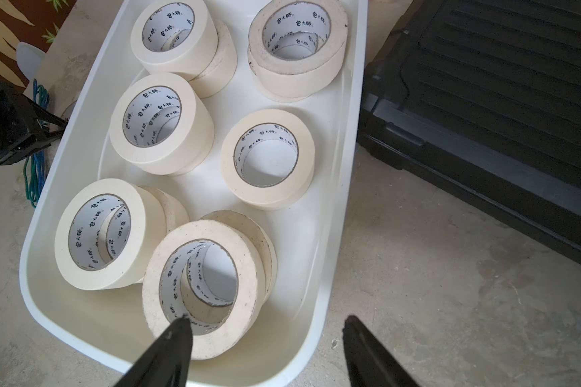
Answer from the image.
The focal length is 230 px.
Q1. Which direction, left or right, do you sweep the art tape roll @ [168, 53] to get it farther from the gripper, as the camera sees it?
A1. left

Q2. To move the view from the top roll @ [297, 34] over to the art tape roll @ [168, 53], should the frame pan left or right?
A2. left

